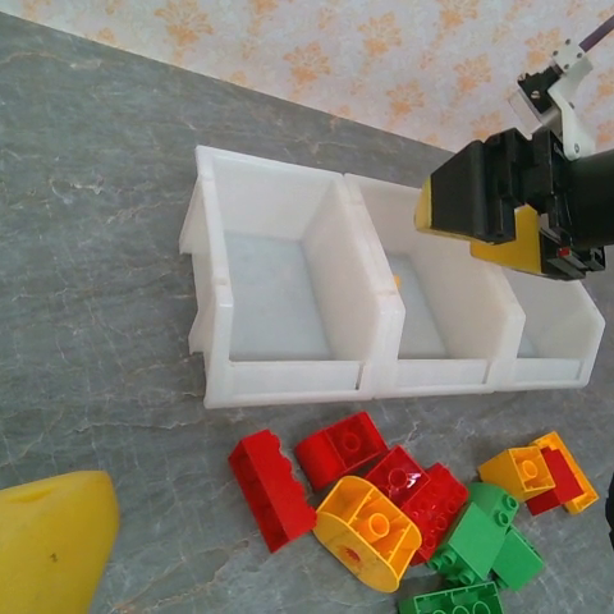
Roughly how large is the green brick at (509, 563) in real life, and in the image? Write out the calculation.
True span: about 3.1 cm
Opposite edges: (496, 575), (531, 545)
Span in the image = sqrt((531 - 496)^2 + (575 - 545)^2) = 46 px
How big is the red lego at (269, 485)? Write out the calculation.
True span: about 6.3 cm
Opposite edges: (245, 437), (296, 538)
Span in the image = sqrt((296 - 245)^2 + (538 - 437)^2) = 113 px
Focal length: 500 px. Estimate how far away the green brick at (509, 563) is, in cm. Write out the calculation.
Distance from the camera = focal length * true span / span in the image = 500 * 3.1 / 46 = 33.7 cm
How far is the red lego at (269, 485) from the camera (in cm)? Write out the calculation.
Distance from the camera = focal length * true span / span in the image = 500 * 6.3 / 113 = 27.9 cm
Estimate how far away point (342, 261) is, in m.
0.39
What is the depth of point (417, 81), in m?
0.65
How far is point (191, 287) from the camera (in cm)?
38.2
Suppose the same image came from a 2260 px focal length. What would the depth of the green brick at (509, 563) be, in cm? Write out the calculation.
Distance from the camera = focal length * true span / span in the image = 2260 * 3.1 / 46 = 152.3 cm
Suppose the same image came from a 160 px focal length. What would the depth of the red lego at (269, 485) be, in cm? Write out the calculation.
Distance from the camera = focal length * true span / span in the image = 160 * 6.3 / 113 = 8.9 cm
